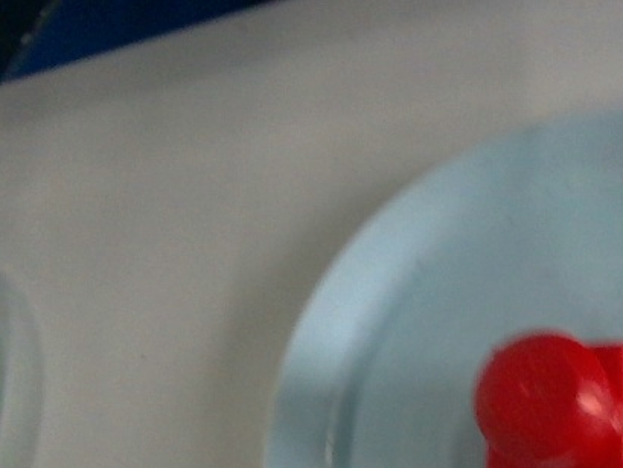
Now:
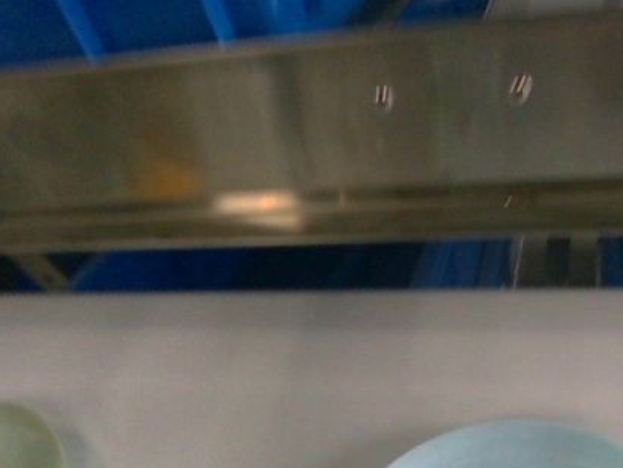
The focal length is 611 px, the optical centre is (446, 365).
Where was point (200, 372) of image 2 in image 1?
[119, 158]
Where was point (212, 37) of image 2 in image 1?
out of view
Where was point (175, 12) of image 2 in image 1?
out of view
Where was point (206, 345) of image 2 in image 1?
[122, 120]
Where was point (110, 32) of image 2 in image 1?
out of view
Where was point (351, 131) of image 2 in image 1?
out of view
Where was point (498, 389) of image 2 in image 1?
[532, 89]
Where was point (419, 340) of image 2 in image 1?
[404, 42]
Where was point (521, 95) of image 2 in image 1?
out of view
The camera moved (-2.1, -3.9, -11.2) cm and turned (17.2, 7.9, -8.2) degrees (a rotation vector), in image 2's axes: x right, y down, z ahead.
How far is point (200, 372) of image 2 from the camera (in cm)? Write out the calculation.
Same point in image 1: (119, 158)
Lens distortion: small
Without the rotation = (119, 158) rotated by (-17.2, -7.9, 8.2) degrees = (50, 289)
Shift in x = 50 - 200 = -150 px
Pixels from centre = 50 - 446 = -396 px
Depth = (focal length * move right - pixels from centre * move ahead) / shift = (611 * (-2.1) - (-396) * (-11.2)) / (-150) = (-1283.1 - 4435.2) / (-150) = -5718.3 / (-150) = 38.1 cm
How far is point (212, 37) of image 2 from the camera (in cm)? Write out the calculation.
Same point in image 1: out of view, so can't triangulate
Depth: about 24.5 cm
